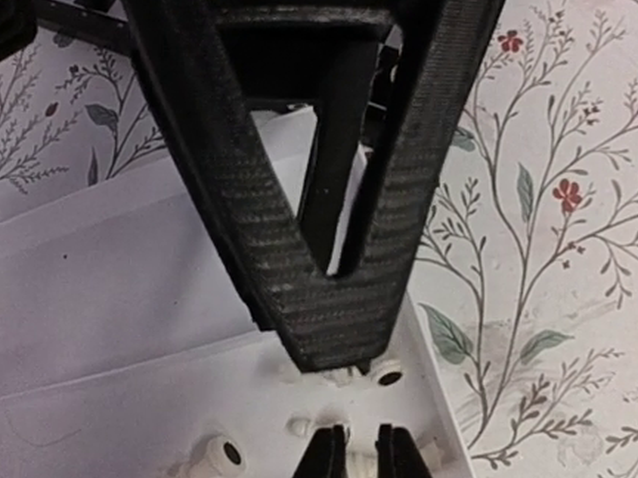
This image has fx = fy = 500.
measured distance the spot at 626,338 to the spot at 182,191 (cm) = 22.4
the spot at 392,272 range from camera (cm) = 7.7
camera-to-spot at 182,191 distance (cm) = 24.1
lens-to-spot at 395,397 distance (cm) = 20.7
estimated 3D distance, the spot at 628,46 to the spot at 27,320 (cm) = 36.0
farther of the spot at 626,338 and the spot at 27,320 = spot at 27,320
